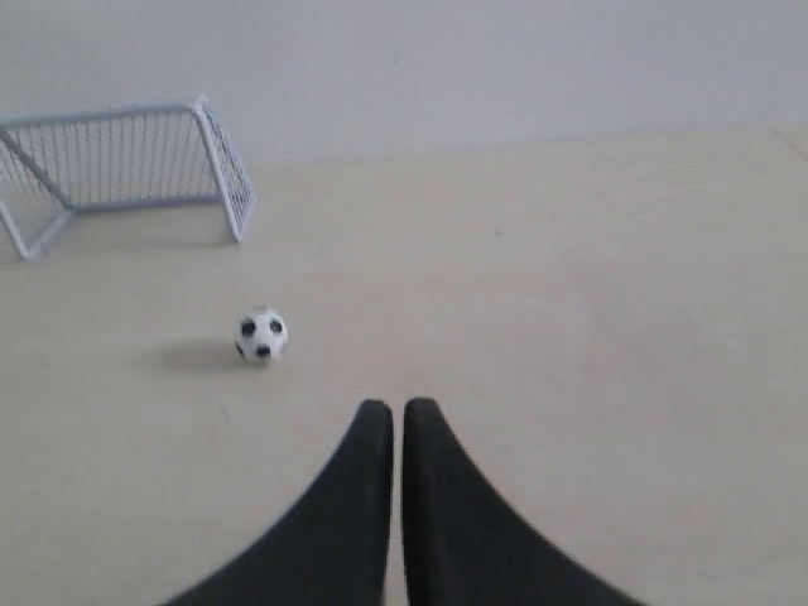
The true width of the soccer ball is 37 mm.
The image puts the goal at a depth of 651 mm.
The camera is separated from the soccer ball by 415 mm.
